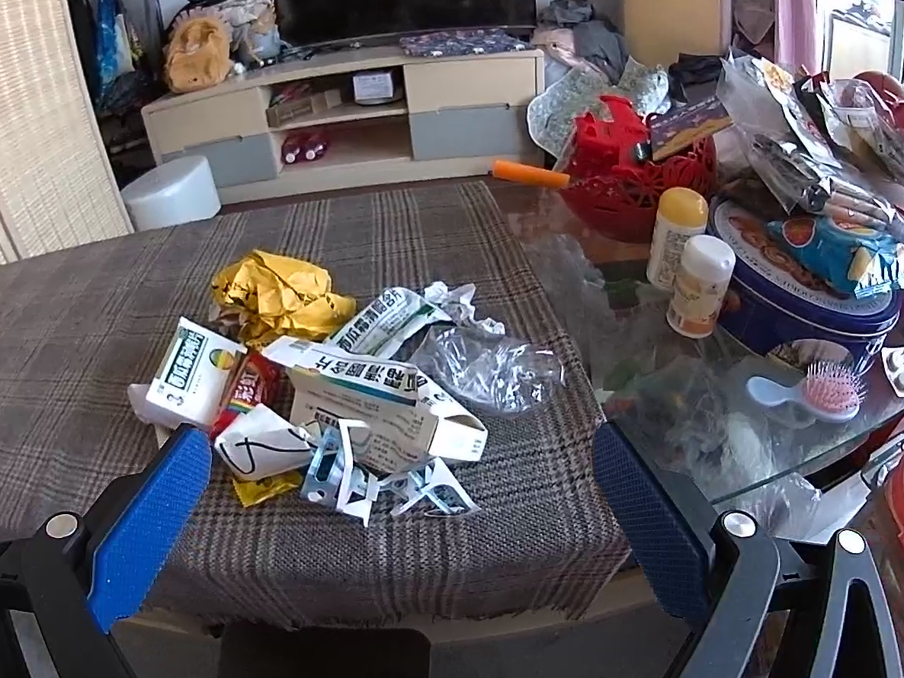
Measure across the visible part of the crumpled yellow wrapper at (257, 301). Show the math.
Physical size ≈ 10.9 cm
Edge pixels: (215, 309), (333, 287)
Size in pixels = √((333 - 215)² + (309 - 287)²) = 120 px
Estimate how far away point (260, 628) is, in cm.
33.8
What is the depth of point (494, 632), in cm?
46.4
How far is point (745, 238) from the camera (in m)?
0.370
